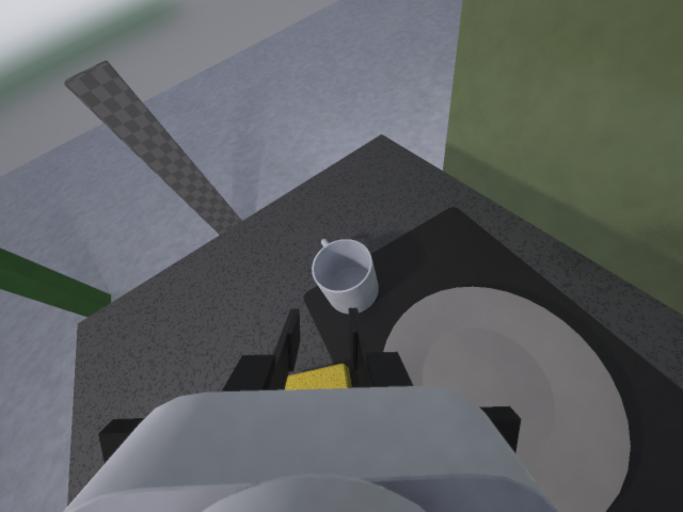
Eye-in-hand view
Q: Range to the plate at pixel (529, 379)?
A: The scene depth at the plate at pixel (529, 379) is 32.2 centimetres.
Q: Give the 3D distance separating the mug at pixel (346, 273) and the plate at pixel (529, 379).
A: From the mug at pixel (346, 273) to the plate at pixel (529, 379) it is 29.5 centimetres.
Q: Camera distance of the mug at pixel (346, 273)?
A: In this image, the depth of the mug at pixel (346, 273) is roughly 46.5 centimetres.
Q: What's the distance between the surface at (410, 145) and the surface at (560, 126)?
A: The surface at (560, 126) lies at a distance from the surface at (410, 145) of about 119.8 centimetres.
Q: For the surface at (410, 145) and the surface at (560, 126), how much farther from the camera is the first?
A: Along the viewing axis, the surface at (410, 145) lies beyond the surface at (560, 126) by 111.5 centimetres.
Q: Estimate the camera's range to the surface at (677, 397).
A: From the lens, the surface at (677, 397) is about 28.7 centimetres away.
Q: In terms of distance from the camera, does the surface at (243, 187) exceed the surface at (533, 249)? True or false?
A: true
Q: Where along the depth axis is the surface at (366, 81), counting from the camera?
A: The distance between the lens and the surface at (366, 81) is 225.2 centimetres.
